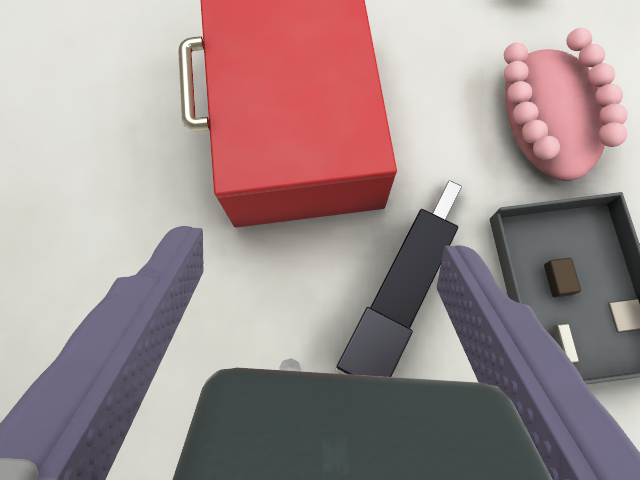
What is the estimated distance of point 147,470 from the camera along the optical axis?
364 mm

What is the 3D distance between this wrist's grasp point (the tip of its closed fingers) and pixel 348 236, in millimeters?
246

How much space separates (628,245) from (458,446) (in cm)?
41.7

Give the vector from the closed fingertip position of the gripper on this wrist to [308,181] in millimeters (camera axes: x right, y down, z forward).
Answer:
(-9, -47, 176)

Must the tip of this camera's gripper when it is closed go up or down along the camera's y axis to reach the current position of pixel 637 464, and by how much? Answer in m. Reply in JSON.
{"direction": "down", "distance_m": 0.032}

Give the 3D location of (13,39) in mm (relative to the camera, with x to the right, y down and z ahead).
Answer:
(-297, -195, 477)

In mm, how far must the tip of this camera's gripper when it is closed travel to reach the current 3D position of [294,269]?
239

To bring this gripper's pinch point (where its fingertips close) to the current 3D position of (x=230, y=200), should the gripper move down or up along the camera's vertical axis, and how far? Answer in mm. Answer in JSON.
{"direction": "up", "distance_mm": 35}

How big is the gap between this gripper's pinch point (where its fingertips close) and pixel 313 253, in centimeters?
24.1

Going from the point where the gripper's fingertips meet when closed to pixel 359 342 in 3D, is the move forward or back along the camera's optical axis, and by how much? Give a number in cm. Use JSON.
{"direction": "forward", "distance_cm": 18.2}

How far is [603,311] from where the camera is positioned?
38.4cm

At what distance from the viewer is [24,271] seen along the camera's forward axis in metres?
0.41

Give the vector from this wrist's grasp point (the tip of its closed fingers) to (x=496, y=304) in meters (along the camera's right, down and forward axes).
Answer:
(0.046, 0.011, -0.039)

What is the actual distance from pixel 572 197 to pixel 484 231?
83 millimetres

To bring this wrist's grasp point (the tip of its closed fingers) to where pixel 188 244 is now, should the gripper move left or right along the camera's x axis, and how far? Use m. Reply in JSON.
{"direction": "left", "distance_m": 0.041}

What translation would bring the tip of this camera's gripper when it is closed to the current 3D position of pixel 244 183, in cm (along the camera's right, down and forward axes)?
(-5.4, -4.6, 17.6)

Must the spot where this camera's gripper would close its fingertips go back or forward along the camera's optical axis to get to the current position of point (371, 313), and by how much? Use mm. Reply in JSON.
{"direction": "forward", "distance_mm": 188}

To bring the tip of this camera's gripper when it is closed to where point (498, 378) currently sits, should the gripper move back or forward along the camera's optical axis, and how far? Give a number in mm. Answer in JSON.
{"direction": "back", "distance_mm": 55}

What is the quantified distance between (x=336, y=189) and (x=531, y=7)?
0.29 metres

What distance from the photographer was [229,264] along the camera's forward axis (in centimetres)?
40.8
